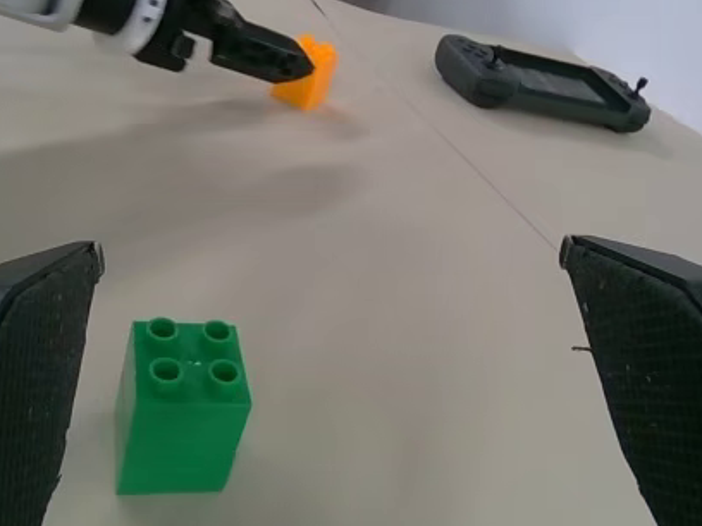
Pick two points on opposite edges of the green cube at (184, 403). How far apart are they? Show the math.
Physical size ≈ 4.9 cm
Endpoints: (182, 492), (186, 322)
Apparent size = √((186 − 182)² + (492 − 322)²) = 170 px
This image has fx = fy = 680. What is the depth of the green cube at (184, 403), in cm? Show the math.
Distance = focal length × physical size ÷ apparent size = 680 × 4.9 ÷ 170 = 19.6 cm
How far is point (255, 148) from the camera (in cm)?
39.9
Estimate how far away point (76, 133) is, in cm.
35.3
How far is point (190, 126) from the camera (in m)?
0.397
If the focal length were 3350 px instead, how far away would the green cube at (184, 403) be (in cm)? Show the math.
Distance = focal length × physical size ÷ apparent size = 3350 × 4.9 ÷ 170 = 96.6 cm
